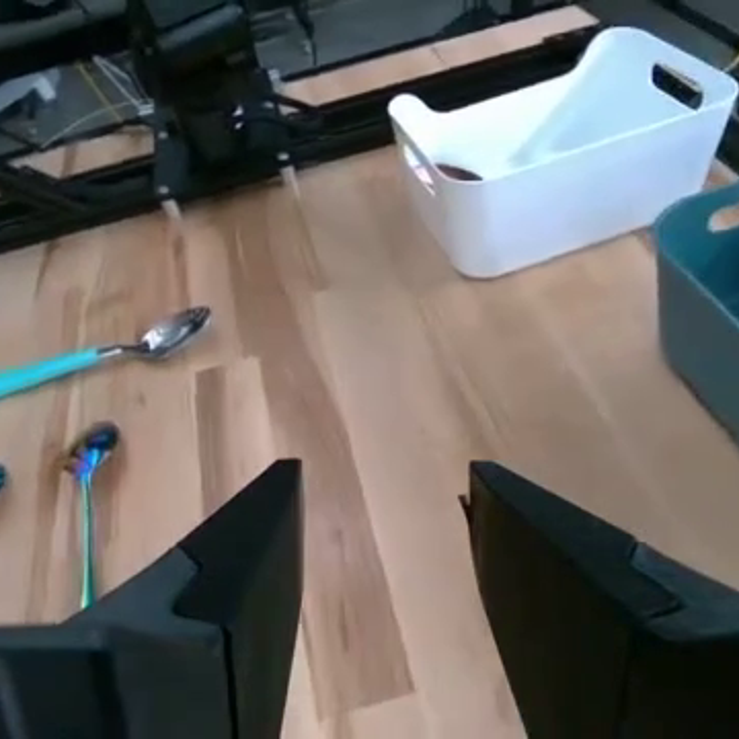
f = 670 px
Q: How far ahead of the fingertips, along the gripper's axis, is the silver spoon at (x=169, y=335) (millimetres)? Format: JSON
A: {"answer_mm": 342}
Q: How far is the white plastic bin at (x=639, y=142) from my fingertips (millimetres)? Format: JSON
A: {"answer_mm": 373}
Q: depth from camera for the teal bin at (x=735, y=337)
(Unit: millimetres) Format: JSON
A: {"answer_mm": 288}
Q: Is the teal bin at (x=735, y=337) to the gripper's left or to its right? Format: JSON
A: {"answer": "right"}
Q: Does the silver spoon at (x=169, y=335) sit on the left-hand side of the gripper in this picture? Format: JSON
A: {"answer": true}
